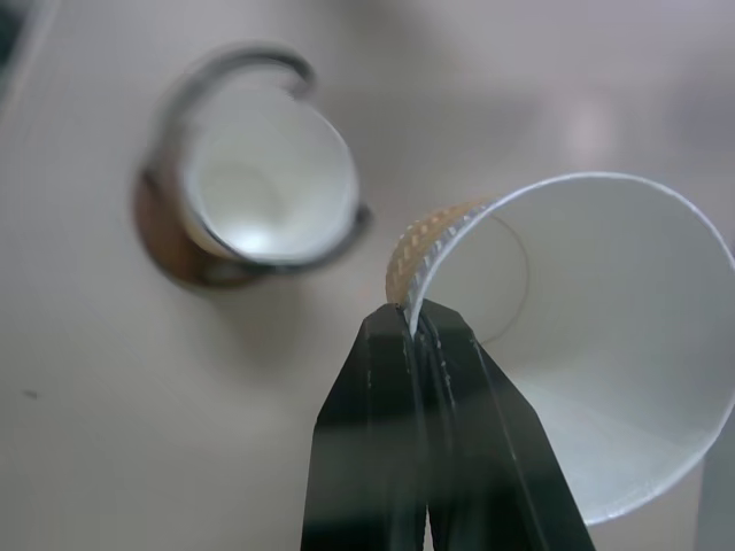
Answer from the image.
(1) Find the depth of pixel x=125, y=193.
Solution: 262 millimeters.
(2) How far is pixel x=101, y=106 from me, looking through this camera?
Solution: 256 millimeters.
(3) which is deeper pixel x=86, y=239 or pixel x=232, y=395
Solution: Pixel x=232, y=395.
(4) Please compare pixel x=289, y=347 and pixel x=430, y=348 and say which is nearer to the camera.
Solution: Pixel x=430, y=348.
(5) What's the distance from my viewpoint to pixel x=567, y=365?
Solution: 129 millimeters.
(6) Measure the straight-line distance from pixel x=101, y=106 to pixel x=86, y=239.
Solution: 77 millimeters.
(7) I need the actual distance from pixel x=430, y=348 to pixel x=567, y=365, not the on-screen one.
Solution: 74 millimeters.
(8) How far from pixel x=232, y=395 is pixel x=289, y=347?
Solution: 48 millimeters.
